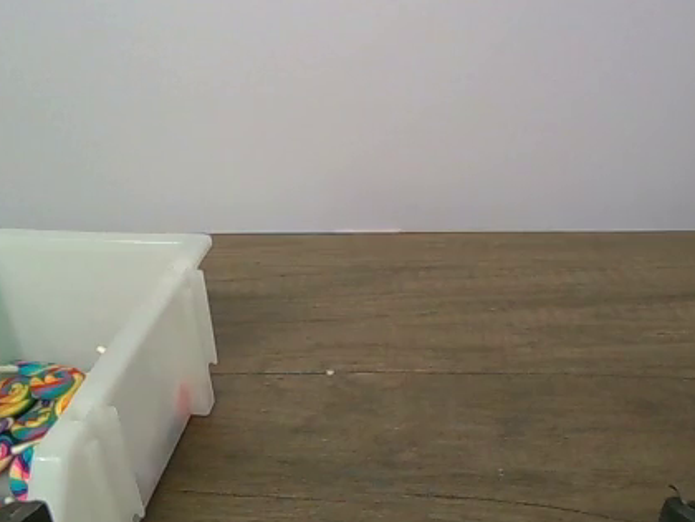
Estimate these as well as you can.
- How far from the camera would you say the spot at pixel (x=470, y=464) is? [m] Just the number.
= 0.271
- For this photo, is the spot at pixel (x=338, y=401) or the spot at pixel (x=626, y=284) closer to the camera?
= spot at pixel (x=338, y=401)
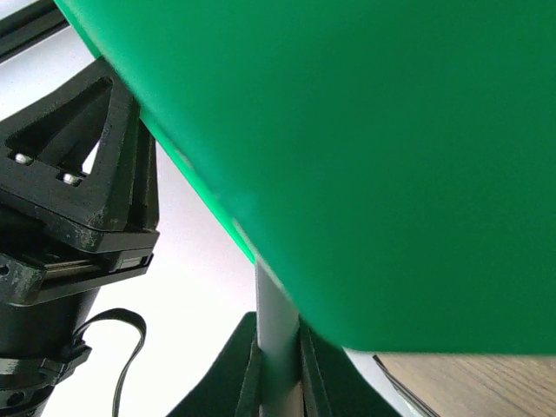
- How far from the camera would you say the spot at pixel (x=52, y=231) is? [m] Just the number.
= 0.125
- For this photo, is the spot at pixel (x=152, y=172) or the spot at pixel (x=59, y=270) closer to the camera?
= spot at pixel (x=59, y=270)
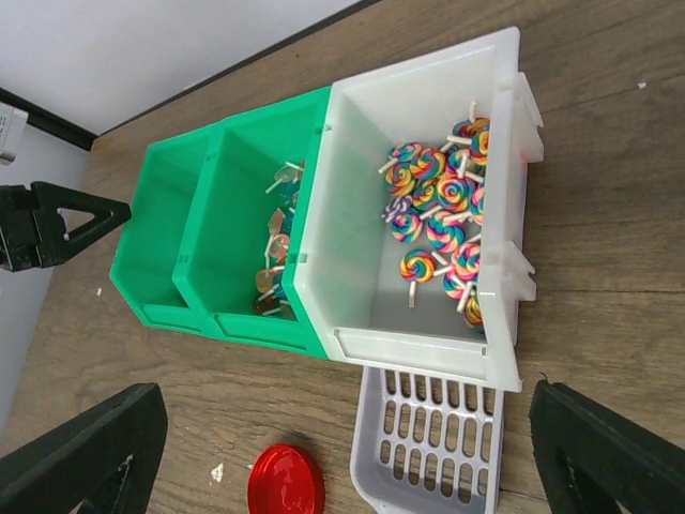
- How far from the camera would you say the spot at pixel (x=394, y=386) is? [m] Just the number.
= 0.278
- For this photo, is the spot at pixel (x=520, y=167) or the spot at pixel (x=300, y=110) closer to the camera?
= spot at pixel (x=520, y=167)
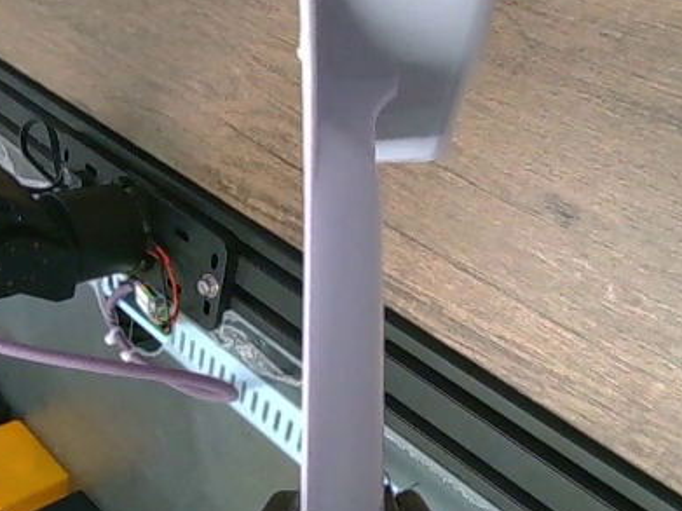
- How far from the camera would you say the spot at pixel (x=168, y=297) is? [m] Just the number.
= 0.464
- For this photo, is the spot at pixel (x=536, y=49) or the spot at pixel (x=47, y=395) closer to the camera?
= spot at pixel (x=536, y=49)
